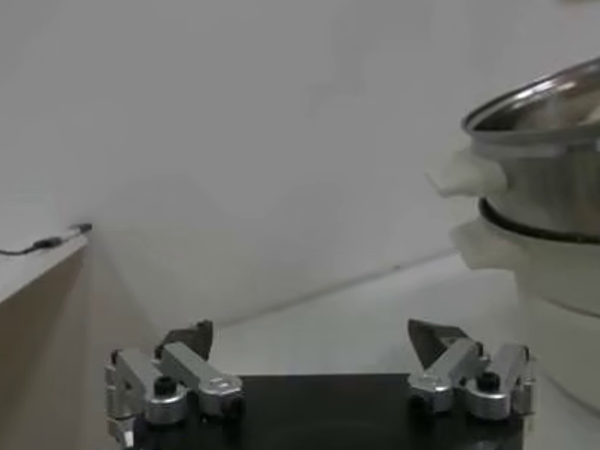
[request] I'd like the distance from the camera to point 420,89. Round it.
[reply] 66 centimeters
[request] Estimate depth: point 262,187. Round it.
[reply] 70 centimeters
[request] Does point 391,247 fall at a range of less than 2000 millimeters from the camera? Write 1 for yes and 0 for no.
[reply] 1
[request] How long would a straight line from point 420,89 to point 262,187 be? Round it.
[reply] 26 centimeters
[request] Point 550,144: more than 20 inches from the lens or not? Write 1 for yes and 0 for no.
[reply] 0
